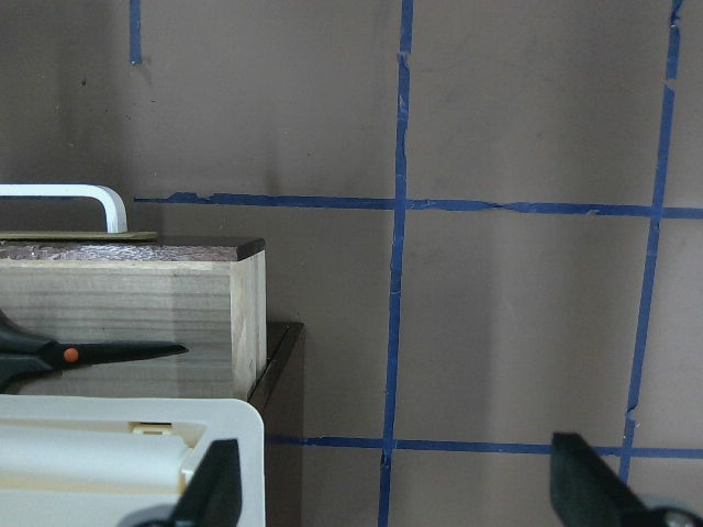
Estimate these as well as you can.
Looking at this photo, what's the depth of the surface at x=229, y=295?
Roughly 12.9 inches.
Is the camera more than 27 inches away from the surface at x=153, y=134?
No.
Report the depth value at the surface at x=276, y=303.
Roughly 19.5 inches.
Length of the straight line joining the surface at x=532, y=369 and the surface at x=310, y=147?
Roughly 11.9 inches.
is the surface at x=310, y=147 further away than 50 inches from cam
No.
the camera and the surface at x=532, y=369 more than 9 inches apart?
Yes.
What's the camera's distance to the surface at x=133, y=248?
Roughly 12.8 inches.
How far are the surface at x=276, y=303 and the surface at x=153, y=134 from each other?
Roughly 7.7 inches.
